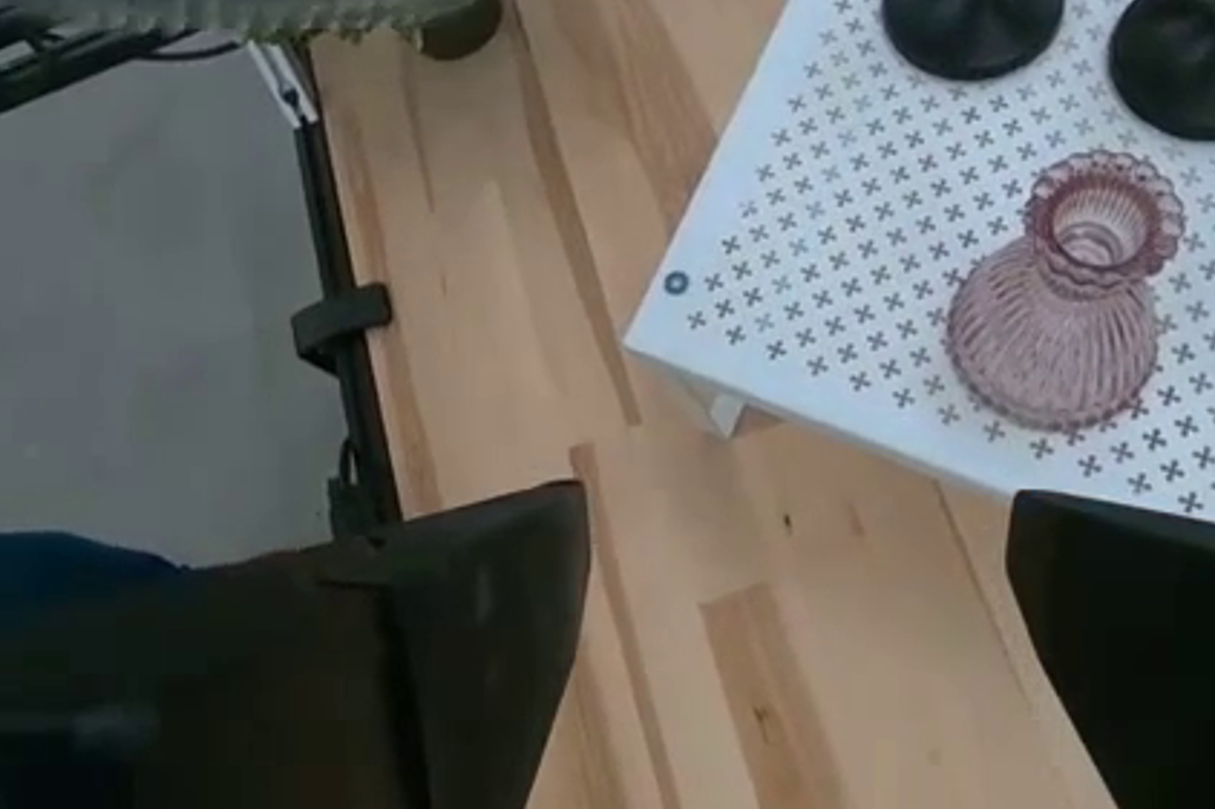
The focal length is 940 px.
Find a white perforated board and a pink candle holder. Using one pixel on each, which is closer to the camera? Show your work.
White perforated board: at (876, 162), depth ~ 35.4 cm
Pink candle holder: at (1049, 332), depth ~ 28.2 cm
Depths: 28.2 < 35.4
Answer: pink candle holder
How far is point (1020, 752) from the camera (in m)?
0.42
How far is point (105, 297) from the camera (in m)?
1.68
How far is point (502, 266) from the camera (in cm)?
54.8
